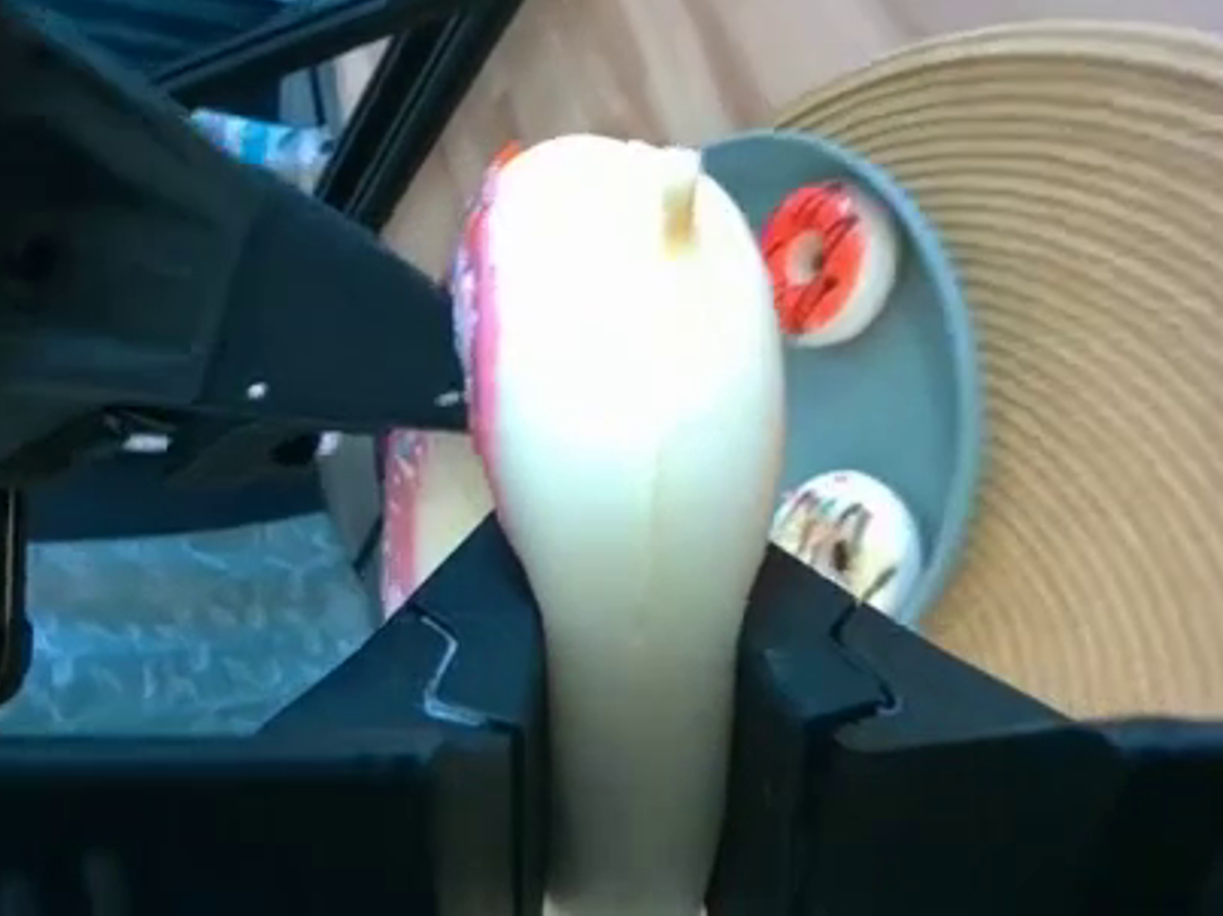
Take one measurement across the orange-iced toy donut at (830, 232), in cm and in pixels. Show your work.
Real size ≈ 4.8 cm
Edge pixels: (813, 183), (853, 336)
Size in pixels = √((853 - 813)² + (336 - 183)²) = 158 px
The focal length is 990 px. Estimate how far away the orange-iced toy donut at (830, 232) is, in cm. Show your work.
Depth = focal length × real size / size in pixels = 990 × 4.8 / 158 = 30.1 cm
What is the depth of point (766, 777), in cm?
7.0
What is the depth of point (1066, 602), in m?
0.242
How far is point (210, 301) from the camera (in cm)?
12.0
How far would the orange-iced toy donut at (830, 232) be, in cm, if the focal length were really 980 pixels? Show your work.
Depth = focal length × real size / size in pixels = 980 × 4.8 / 158 = 29.8 cm
